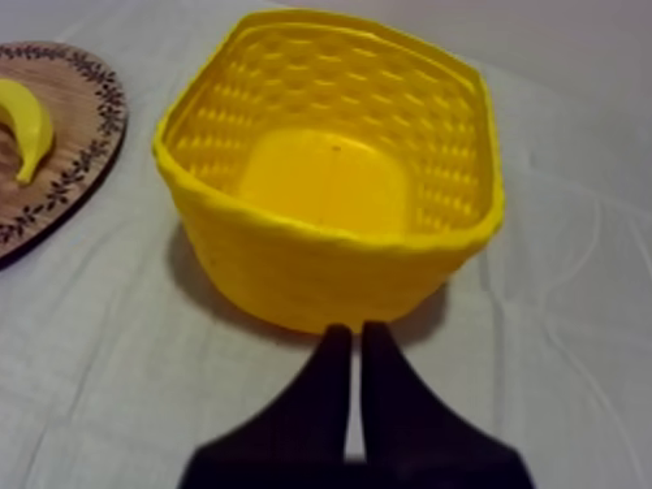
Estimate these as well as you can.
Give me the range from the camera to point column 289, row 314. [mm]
263 millimetres.

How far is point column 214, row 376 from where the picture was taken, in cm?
26.5 centimetres.

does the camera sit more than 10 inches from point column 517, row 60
Yep.

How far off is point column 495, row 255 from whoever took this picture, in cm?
36.5 centimetres.

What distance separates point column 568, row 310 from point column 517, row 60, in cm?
36.7 centimetres.

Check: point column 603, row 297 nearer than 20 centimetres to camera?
Nope.

